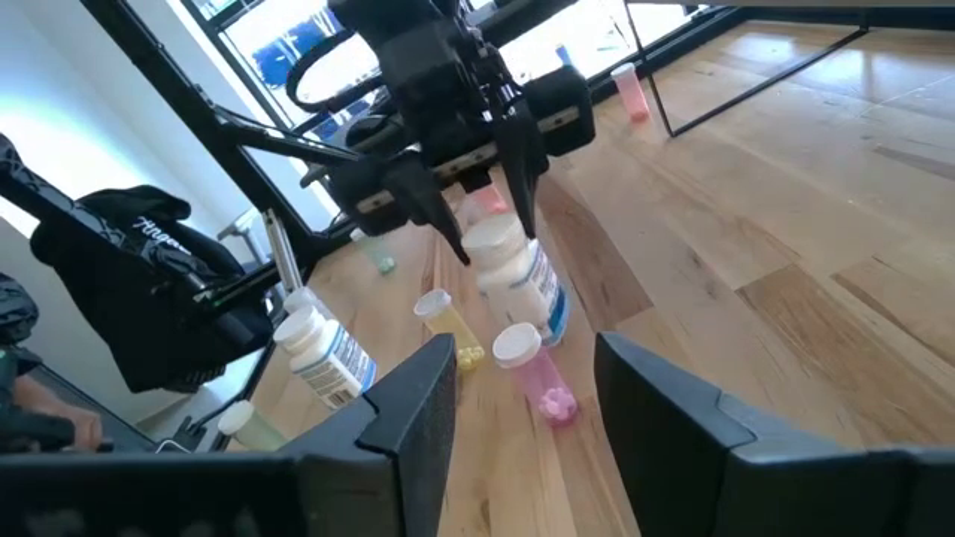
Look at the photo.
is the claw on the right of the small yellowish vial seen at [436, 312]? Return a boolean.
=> True
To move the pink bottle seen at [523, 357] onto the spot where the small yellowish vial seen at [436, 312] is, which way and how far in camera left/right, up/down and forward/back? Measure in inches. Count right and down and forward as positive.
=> -2.1, -0.6, 3.2
